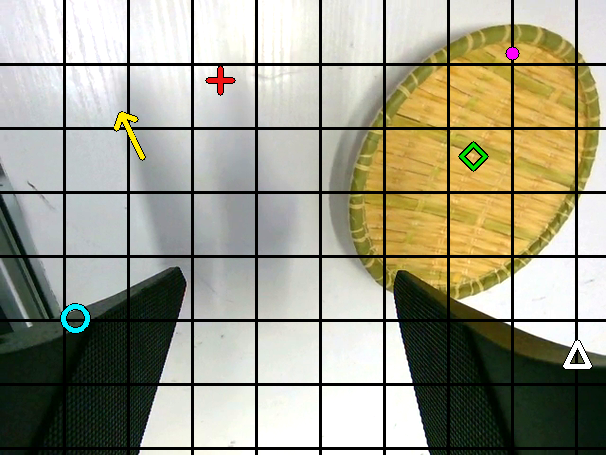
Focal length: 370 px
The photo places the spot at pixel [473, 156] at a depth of 0.236 m.
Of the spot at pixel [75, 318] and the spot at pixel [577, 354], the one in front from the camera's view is the spot at pixel [577, 354].
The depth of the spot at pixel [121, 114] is 0.178 m.
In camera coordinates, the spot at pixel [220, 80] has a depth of 0.184 m.
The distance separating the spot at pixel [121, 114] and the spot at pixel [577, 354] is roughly 0.194 m.
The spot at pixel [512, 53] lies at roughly 0.202 m from the camera.
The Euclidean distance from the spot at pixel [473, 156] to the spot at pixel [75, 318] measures 0.231 m.
